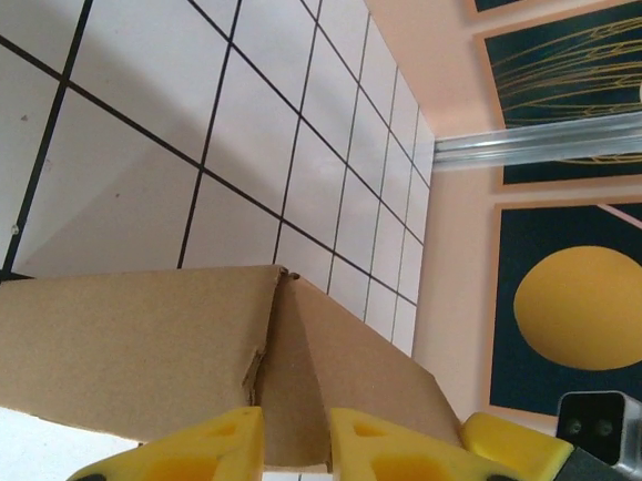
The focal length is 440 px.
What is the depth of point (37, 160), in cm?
20.8
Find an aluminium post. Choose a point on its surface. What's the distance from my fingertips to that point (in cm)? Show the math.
Where the fingertips would meet: at (291, 428), depth ≈ 9.4 cm
Aluminium post: at (538, 144), depth ≈ 68.2 cm
Ahead = object depth - fingertip depth = 68.2 - 9.4 = 58.8 cm
Right of the fingertips ≈ 39.6 cm
Down from the fingertips ≈ -22.9 cm
Distance = √(ahead² + right² + down²) = √(58.8² + 39.6² + (-22.9)²) = 74.5 cm
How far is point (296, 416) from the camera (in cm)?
10.6
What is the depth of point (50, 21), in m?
0.211
